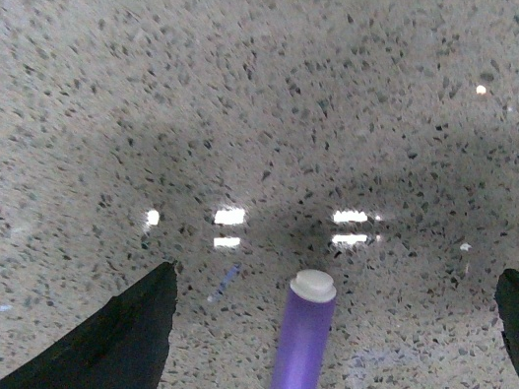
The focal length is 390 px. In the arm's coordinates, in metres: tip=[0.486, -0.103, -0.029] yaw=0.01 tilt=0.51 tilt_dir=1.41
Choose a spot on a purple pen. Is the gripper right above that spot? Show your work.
Purple pen: pixel (310, 305)
Spot straight below the gripper: (317, 256)
Offset right in the image ≈ -0.003 m
Offset up in the image ≈ -0.014 m
Image right, in the arm's axes = (cos(yaw), sin(yaw)) = (cos(0.01), sin(0.01)) = (1.000, 0.010)
Image up, in the arm's axes = (-sin(yaw), cos(yaw)) = (-0.010, 1.000)
Move = offset right * image right + offset up * image up = -0.003 * (1.000, 0.010) + (-0.014) * (-0.010, 1.000) = (-0.003, -0.014) m
Target = tip + move = (0.486, -0.103) + (-0.003, -0.014) = (0.483, -0.117) m
Length of the move = sqrt((-0.003)^2 + (-0.014)^2) = 0.014 m
Lined up (within 0.02 m)? 0.014 < 0.02, so yes
